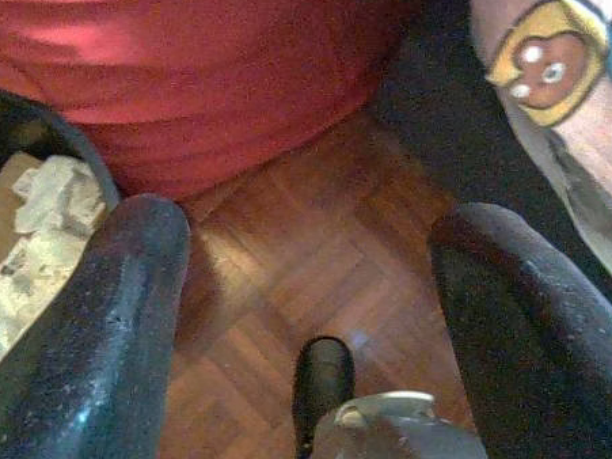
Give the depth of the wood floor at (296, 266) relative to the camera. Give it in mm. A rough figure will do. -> 677 millimetres
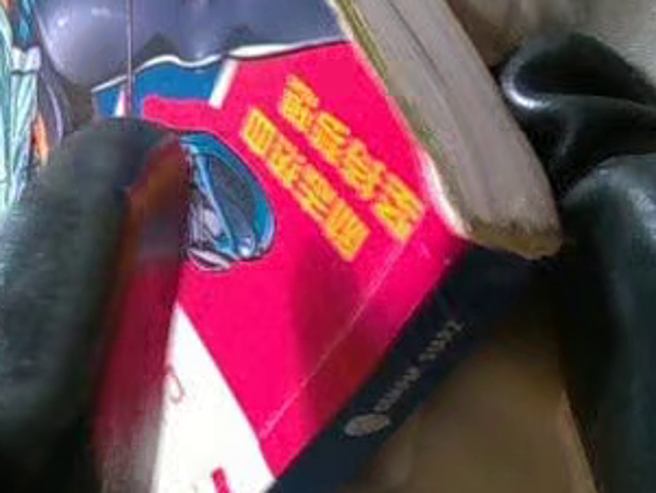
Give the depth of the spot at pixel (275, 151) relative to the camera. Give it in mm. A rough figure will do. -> 104 millimetres
